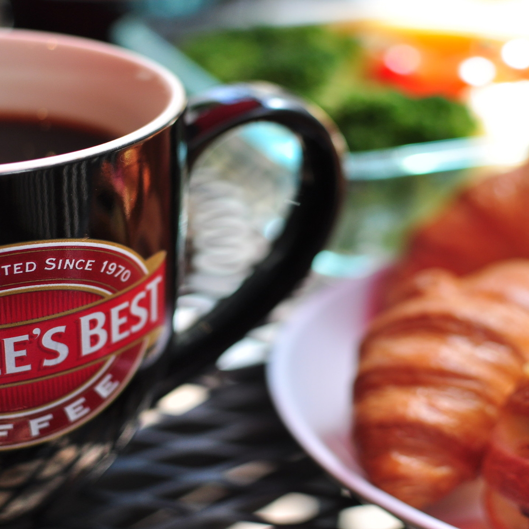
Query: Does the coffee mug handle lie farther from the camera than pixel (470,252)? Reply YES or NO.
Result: NO
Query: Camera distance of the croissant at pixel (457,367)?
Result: Close to 11.1 inches.
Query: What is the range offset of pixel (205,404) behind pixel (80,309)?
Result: 2.9 inches behind.
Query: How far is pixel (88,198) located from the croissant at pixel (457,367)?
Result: About 4.2 inches apart.
